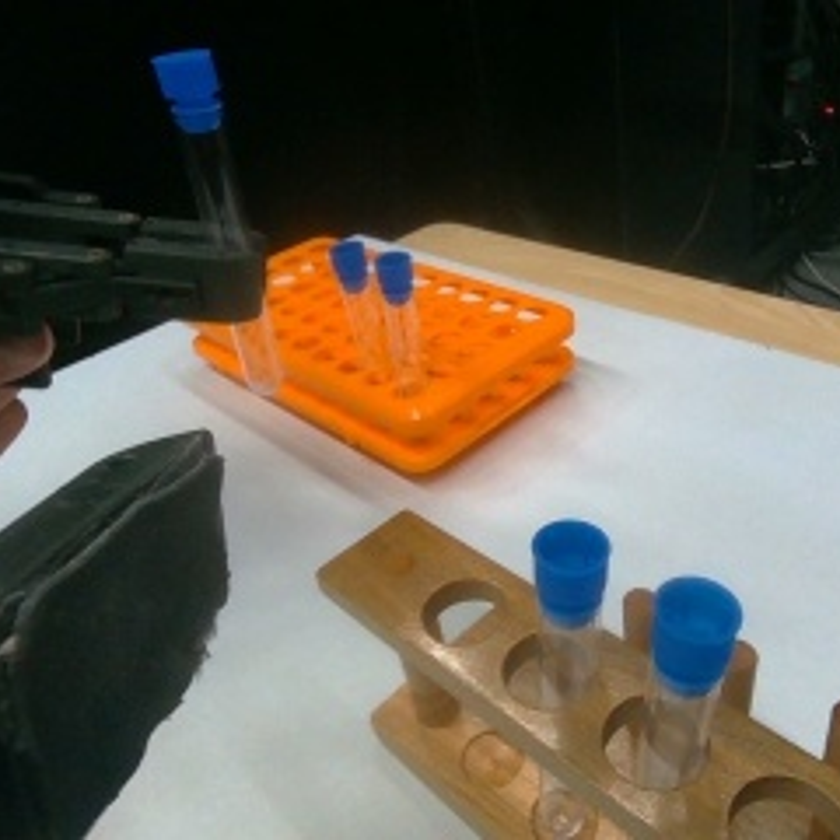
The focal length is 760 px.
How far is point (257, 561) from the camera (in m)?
0.351
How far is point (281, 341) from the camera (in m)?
0.436
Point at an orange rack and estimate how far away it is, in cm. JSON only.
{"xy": [491, 330], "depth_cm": 40.7}
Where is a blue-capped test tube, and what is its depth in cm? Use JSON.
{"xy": [183, 68], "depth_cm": 21.0}
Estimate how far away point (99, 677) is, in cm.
6.5
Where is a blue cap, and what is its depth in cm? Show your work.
Location: (568, 544)
Opposite edges: (572, 519), (572, 624)
Size in the image = 624 - 519 = 105 px
Physical size ≈ 2.2 cm
Depth = focal length * physical size / size in the image = 760 * 2.2 / 105 = 15.9 cm
